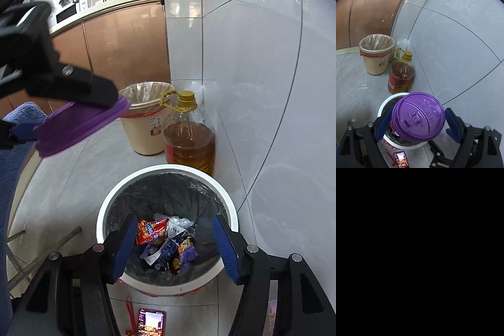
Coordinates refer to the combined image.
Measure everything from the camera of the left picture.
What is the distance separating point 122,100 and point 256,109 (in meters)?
0.172

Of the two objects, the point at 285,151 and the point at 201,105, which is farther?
the point at 201,105

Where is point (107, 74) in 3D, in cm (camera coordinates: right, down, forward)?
(-35.9, -55.0, 77.5)

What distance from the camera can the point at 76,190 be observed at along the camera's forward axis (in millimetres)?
660

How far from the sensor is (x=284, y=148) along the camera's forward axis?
0.124 m

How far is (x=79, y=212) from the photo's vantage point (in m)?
0.582

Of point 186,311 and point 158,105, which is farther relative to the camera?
point 158,105

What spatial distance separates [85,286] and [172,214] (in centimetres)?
39.6

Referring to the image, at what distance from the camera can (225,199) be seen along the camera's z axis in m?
0.270

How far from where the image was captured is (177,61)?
0.576 m

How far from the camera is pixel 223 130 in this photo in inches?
14.20

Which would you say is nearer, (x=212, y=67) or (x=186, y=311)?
(x=186, y=311)

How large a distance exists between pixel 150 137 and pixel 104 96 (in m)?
0.597

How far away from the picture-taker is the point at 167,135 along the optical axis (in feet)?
1.549

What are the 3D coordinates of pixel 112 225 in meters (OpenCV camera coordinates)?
(-0.107, 0.109, 0.280)

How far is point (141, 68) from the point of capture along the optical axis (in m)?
0.757

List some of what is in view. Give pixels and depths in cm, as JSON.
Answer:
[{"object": "white bin", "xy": [166, 170], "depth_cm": 33.5}, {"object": "beige bin", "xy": [145, 123], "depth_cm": 60.5}, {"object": "oil bottle", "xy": [188, 139], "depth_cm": 44.8}]

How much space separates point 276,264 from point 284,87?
0.148 meters
